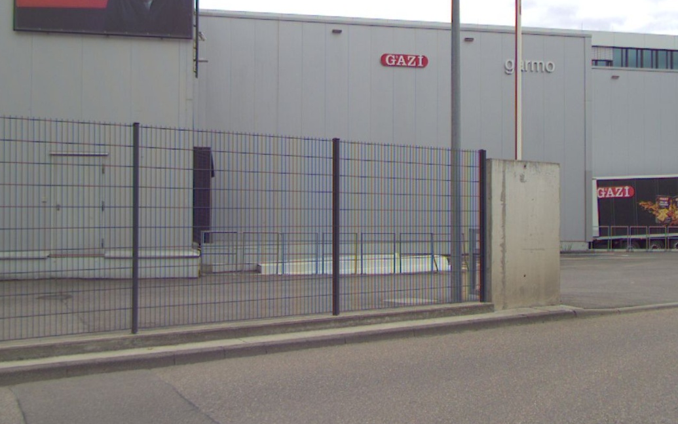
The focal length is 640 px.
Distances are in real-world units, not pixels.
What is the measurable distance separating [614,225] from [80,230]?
26.2 metres

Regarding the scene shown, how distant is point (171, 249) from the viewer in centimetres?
1473

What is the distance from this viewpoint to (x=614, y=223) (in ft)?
105

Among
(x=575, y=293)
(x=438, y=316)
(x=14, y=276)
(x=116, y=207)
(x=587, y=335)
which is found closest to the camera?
(x=587, y=335)

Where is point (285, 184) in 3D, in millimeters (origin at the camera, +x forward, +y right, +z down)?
(27020, -2270, -1124)

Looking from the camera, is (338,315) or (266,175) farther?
(266,175)

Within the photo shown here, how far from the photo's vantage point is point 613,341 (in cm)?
755

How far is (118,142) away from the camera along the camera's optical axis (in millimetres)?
14556

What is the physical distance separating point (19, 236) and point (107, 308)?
6.64 m

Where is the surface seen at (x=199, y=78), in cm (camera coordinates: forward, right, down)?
(2617, -578, -530)

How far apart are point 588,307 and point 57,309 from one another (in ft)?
25.2

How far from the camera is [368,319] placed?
798 cm

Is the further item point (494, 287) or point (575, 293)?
point (575, 293)

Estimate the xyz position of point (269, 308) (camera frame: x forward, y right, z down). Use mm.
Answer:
(8881, -969, 1276)

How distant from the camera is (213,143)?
26.3 metres

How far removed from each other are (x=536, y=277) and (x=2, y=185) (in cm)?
1135

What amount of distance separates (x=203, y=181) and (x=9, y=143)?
8.64 m

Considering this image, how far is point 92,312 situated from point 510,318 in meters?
5.57

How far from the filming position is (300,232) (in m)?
27.1

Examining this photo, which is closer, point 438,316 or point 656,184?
point 438,316

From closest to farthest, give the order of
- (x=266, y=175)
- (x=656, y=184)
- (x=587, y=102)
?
(x=266, y=175), (x=656, y=184), (x=587, y=102)

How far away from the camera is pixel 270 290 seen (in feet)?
37.8

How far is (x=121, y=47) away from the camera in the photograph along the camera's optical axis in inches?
575
